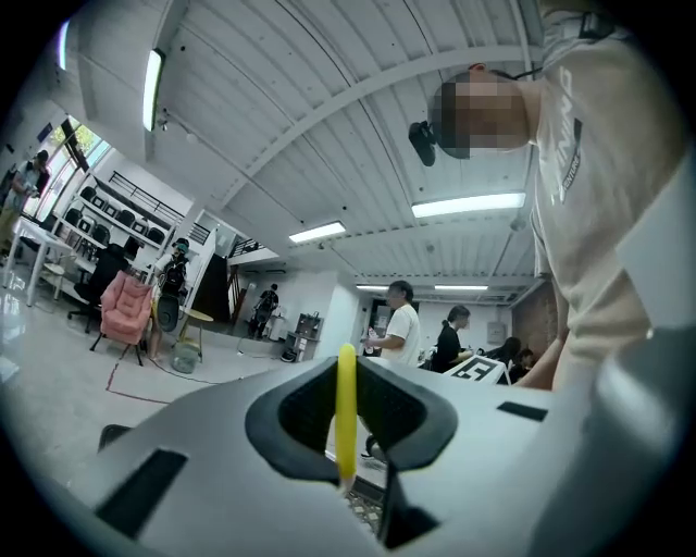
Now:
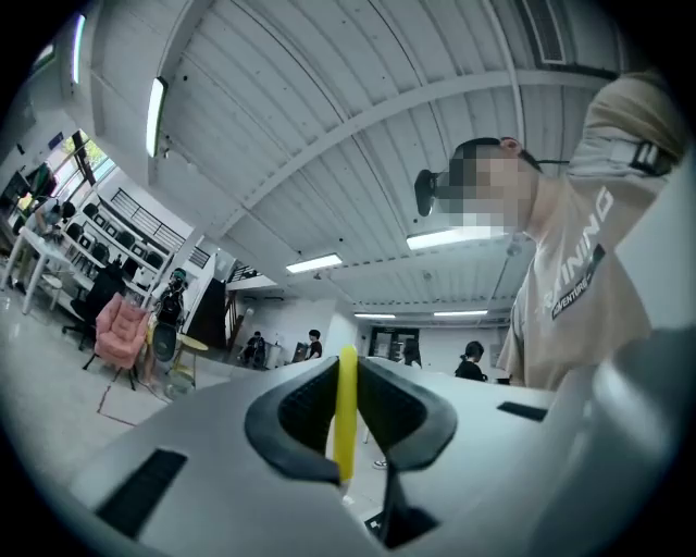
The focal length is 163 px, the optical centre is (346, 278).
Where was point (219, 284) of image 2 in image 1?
[220, 260]
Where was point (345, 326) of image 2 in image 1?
[346, 299]
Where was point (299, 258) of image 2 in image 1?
[302, 227]
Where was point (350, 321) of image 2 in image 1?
[352, 293]
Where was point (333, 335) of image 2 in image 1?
[335, 307]
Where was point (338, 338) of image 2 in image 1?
[340, 311]
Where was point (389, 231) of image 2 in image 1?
[394, 199]
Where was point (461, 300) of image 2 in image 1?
[462, 275]
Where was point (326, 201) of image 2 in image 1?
[330, 167]
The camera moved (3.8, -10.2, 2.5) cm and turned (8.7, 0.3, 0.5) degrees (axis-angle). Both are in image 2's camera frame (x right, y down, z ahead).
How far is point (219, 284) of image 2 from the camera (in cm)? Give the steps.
In image 1: (220, 260)
Lens distortion: too large to triangulate
Depth by eye ~ 647.1 cm
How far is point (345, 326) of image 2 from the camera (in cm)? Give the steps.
In image 1: (346, 299)
Lens distortion: small
Corrected for the turn = (346, 299) rotated by (-8.7, -0.3, -0.5) degrees = (345, 325)
Shift in y = 325 - 326 = -1 px, too small to triangulate
Depth by eye ~ 484.6 cm
